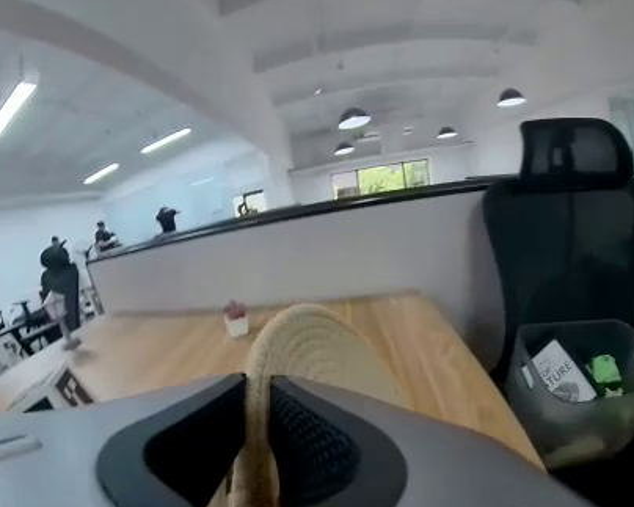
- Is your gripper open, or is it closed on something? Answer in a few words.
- Closed on a woven item
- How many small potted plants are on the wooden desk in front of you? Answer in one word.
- One
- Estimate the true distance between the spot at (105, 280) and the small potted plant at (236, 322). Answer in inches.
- 27.7 in
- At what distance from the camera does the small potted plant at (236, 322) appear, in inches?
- 20.2 in
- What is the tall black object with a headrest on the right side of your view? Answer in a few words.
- An office chair
